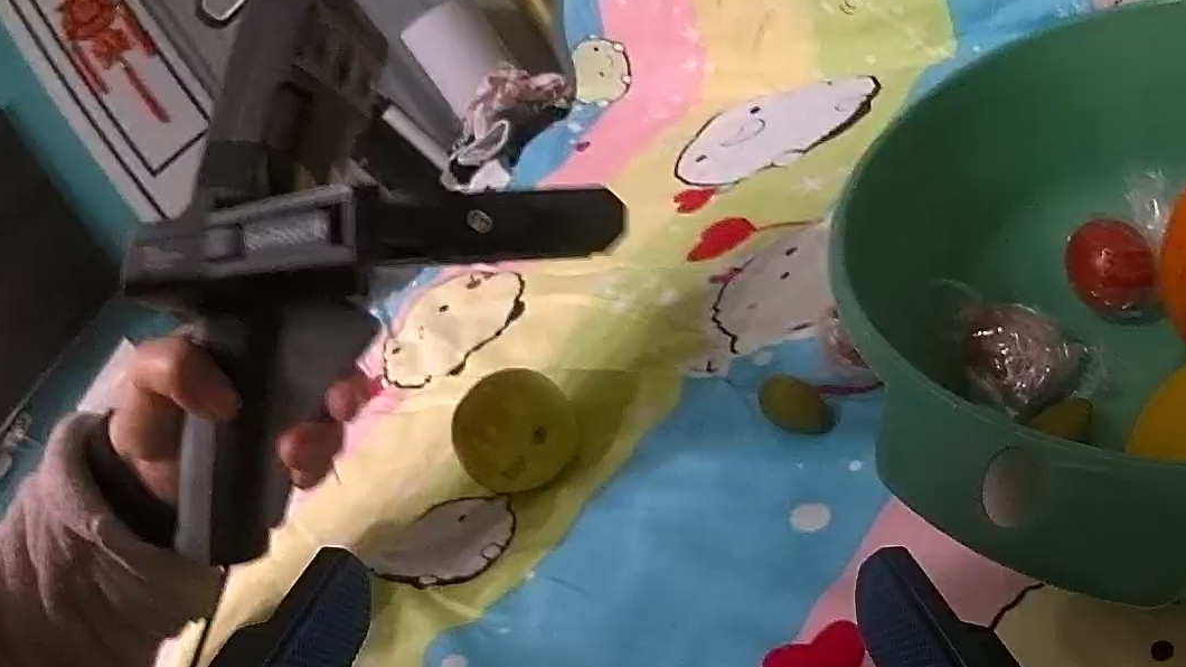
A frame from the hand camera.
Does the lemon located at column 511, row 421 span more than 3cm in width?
Yep.

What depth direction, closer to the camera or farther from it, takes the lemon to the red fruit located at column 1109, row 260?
Closer.

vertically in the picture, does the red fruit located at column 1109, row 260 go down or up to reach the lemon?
Down.

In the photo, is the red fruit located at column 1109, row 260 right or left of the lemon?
Right.

